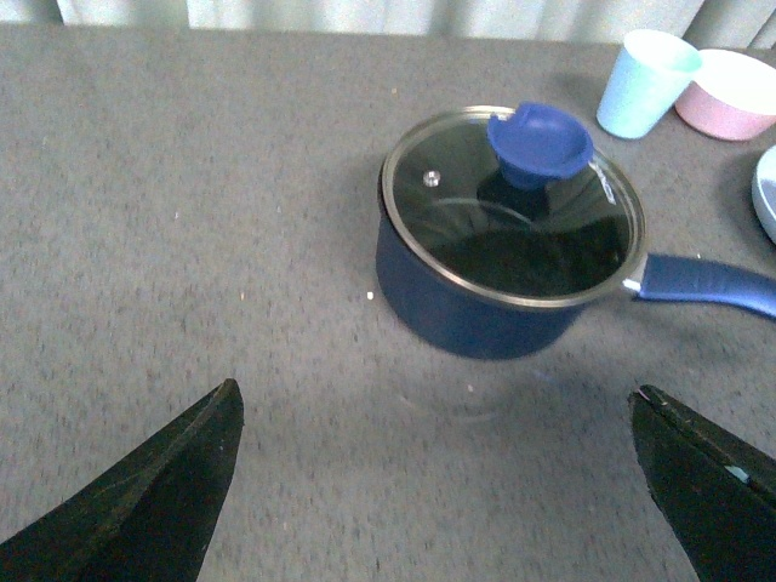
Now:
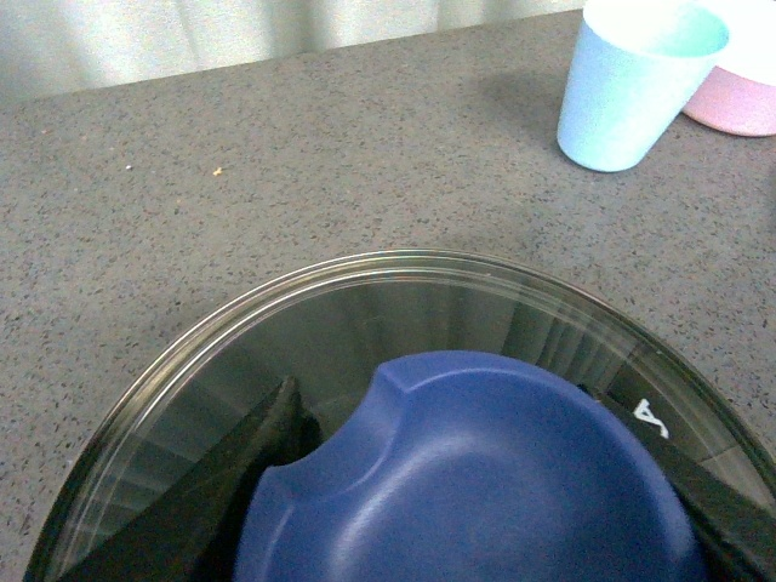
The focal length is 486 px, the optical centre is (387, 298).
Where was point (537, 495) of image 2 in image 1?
[557, 139]
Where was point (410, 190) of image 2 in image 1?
hidden
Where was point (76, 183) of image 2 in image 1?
[314, 81]
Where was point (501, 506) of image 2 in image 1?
[548, 139]
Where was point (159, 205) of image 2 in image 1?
[361, 101]
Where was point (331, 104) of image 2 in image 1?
[462, 69]
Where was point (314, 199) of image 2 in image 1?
hidden
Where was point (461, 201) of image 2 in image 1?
hidden
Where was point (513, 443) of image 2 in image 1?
[553, 128]
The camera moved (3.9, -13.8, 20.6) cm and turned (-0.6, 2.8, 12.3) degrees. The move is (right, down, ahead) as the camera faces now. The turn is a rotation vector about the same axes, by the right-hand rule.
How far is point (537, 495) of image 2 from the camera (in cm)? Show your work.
In image 1: (557, 139)
Lens distortion: small
Without the rotation = (557, 139) rotated by (0.6, -2.8, -12.3) degrees = (494, 106)
Parallax in y = 106 - 495 = -389 px
Pixels from centre = 106 - 298 = -192 px
Depth = (focal length · move down - pixels from centre · move ahead) / parallax = (486 · (-13.8) - (-192) · 20.6) / (-389) = (-6706.8 - (-3955.2)) / (-389) = -2751.6 / (-389) = 7.1 cm
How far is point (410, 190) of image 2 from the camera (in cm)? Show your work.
In image 1: hidden, so can't triangulate
Estimated depth ≈ 28.9 cm
